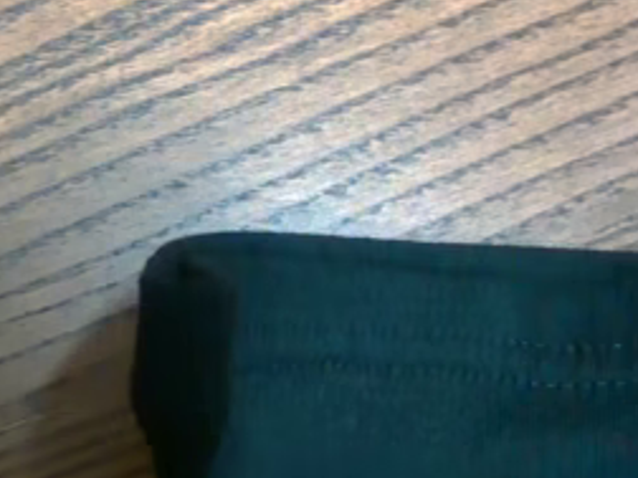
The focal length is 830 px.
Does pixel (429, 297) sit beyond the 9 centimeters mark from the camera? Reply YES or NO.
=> YES
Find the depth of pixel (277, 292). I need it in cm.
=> 14.7 centimeters
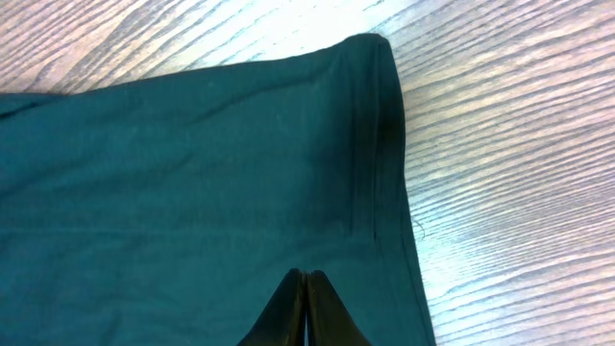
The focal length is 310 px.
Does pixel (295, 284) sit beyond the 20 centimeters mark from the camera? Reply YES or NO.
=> NO
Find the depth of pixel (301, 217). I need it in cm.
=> 24.5 centimeters
